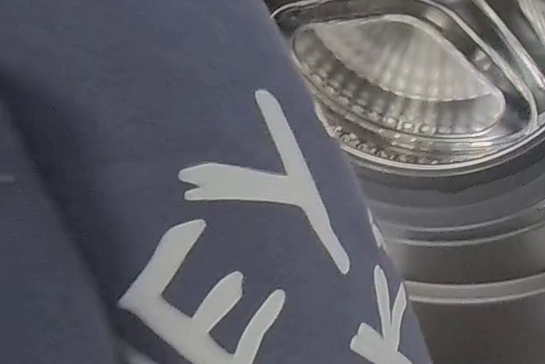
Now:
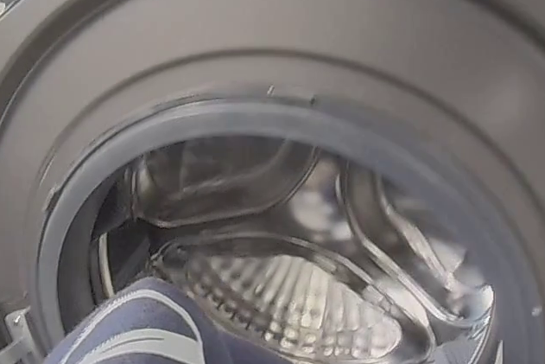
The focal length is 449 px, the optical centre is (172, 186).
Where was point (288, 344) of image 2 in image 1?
[396, 110]
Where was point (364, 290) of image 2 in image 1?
[475, 56]
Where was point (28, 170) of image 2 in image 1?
out of view
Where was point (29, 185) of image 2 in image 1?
out of view
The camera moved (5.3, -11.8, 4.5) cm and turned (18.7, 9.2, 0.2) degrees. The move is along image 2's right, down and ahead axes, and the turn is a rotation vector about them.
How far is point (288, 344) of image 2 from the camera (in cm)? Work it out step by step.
Match in image 1: (396, 110)
Lens distortion: too large to triangulate
Estimated depth ≈ 56.3 cm
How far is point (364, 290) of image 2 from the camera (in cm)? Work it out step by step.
Match in image 1: (475, 56)
Lens distortion: too large to triangulate
Estimated depth ≈ 50.9 cm
